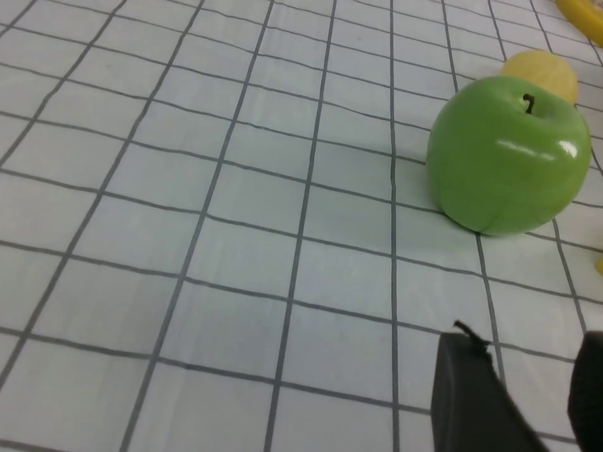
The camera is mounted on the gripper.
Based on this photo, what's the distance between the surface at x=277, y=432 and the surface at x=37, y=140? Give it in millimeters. 187
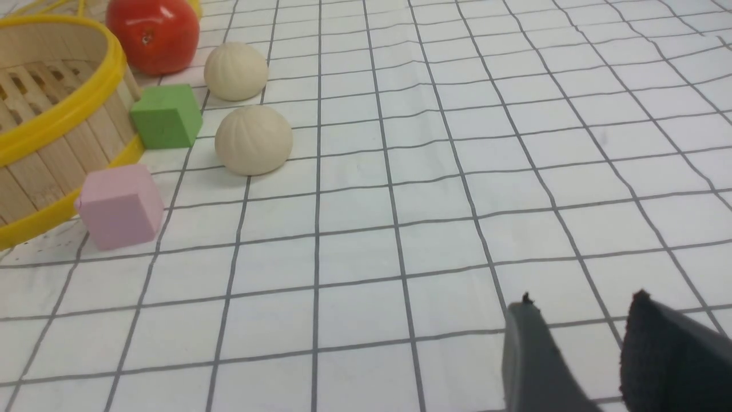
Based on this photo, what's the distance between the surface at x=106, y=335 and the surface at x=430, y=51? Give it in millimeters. 347
